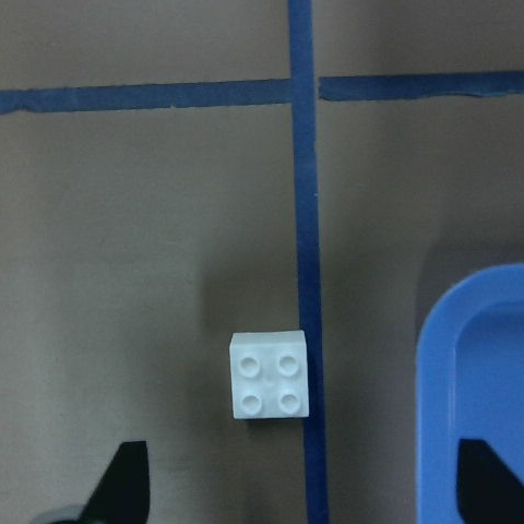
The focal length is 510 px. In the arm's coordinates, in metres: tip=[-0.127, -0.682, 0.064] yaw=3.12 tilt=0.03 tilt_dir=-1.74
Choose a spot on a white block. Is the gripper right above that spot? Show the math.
White block: pixel (269, 360)
Where the gripper would land: (296, 391)
Gap right in the picture ≈ -0.011 m
Gap up in the picture ≈ 0.013 m
Picture right, in the arm's axes = (cos(yaw), sin(yaw)) = (cos(3.12), sin(3.12)) = (-1.000, 0.022)
Picture up, in the arm's axes = (-sin(yaw), cos(yaw)) = (-0.022, -1.000)
Move = gap right · picture right + gap up · picture up = -0.011 · (-1.000, 0.022) + 0.013 · (-0.022, -1.000) = (0.011, -0.013) m
Target = tip + move = (-0.127, -0.682) + (0.011, -0.013) = (-0.116, -0.695) m
Distance to move = √(0.011² + (-0.013)²) = 0.017 m
Lined up (within 0.02 m)? 0.017 < 0.02, so yes
